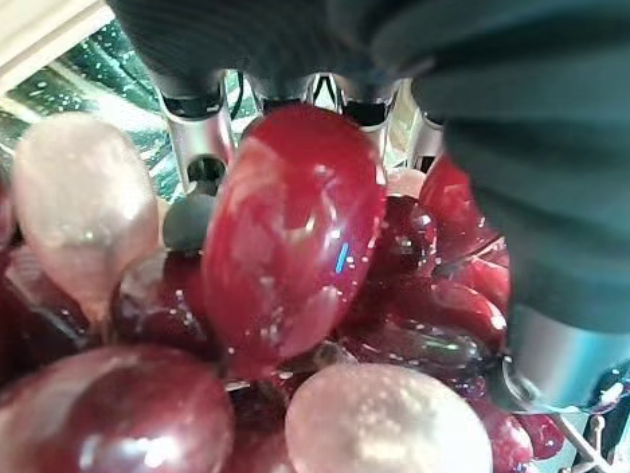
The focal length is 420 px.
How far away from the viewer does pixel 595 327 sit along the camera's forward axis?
0.06m

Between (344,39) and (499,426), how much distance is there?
0.285 feet

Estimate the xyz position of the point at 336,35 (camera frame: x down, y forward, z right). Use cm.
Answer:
(-2.9, 6.8, 0.3)

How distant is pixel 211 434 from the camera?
0.258 feet

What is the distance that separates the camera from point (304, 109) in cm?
8.8

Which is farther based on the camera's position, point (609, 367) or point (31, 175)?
point (31, 175)

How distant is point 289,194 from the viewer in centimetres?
7.5

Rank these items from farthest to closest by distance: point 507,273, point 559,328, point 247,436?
point 507,273 → point 247,436 → point 559,328

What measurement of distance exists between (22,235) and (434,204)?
10.0cm

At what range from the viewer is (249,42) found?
0.07m

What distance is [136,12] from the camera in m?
0.07

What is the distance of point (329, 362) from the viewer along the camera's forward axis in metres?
0.09

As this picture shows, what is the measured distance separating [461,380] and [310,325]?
0.114 feet

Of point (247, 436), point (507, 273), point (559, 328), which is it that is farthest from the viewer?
point (507, 273)

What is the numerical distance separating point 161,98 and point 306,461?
91mm

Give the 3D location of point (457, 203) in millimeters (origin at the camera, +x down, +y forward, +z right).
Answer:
(-8, 106, 35)

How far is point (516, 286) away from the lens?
0.218 feet

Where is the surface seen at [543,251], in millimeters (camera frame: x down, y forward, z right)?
(2, 57, 31)

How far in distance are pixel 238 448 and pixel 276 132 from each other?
0.06 metres

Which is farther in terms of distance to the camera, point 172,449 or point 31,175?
point 31,175

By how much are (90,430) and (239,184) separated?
51 mm

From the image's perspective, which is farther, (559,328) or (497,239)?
(497,239)

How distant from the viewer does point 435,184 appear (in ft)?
0.37
